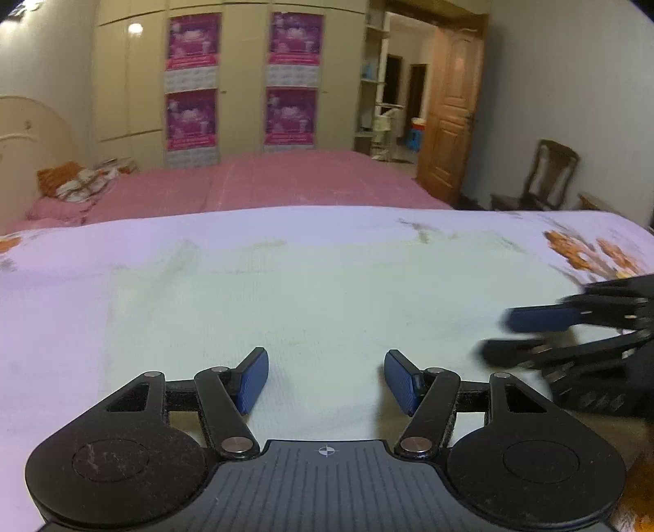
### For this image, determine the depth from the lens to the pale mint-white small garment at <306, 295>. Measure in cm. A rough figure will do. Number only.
21

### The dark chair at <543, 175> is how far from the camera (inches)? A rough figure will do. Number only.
75

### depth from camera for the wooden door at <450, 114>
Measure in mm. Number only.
2573

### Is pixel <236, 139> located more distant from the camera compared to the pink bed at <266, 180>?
Yes.

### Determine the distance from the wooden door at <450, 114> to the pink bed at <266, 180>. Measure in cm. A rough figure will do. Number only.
237

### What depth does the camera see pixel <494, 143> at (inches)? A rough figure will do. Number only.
93

